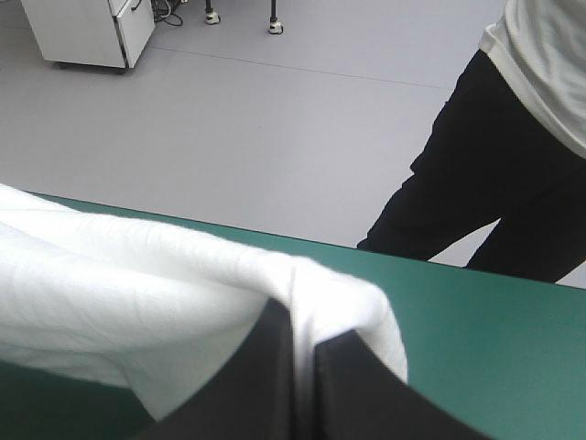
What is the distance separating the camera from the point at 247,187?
1.683 m

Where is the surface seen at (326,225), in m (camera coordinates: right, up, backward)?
(0.120, -0.092, -1.588)

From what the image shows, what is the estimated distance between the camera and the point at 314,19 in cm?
254.6

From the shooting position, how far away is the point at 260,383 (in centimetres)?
7.4

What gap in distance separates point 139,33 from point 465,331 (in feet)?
6.894

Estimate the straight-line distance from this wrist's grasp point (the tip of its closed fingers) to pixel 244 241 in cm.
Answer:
43.3

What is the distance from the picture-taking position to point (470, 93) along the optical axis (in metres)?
0.725

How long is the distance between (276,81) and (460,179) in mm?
1485

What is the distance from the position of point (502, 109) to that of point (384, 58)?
174.5cm

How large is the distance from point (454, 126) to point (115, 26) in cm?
165.2

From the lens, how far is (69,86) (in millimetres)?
2031

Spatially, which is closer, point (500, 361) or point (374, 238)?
point (500, 361)

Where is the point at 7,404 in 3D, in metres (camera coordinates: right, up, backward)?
(-0.270, -0.196, -0.433)

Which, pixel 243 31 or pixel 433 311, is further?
pixel 243 31

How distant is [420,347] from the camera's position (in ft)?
1.591

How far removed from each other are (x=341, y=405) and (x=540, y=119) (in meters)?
0.686

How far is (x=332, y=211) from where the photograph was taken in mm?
1631

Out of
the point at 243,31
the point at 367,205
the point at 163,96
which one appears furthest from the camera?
the point at 243,31

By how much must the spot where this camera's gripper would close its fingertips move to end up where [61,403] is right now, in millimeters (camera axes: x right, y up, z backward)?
(-222, -164, -315)

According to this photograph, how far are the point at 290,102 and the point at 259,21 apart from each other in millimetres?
730

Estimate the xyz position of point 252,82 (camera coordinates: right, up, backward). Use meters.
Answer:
(-0.188, 0.544, -2.127)

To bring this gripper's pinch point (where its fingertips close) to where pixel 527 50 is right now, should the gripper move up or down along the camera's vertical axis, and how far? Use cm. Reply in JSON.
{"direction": "up", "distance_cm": 23.4}

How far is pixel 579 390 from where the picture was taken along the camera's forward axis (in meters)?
0.457

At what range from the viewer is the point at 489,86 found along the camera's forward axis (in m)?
0.686

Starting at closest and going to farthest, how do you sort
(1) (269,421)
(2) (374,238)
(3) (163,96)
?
(1) (269,421) → (2) (374,238) → (3) (163,96)

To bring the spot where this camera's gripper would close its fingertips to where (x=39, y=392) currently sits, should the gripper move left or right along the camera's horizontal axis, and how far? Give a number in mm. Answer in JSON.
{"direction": "left", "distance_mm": 246}

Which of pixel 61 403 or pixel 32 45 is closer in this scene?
pixel 61 403
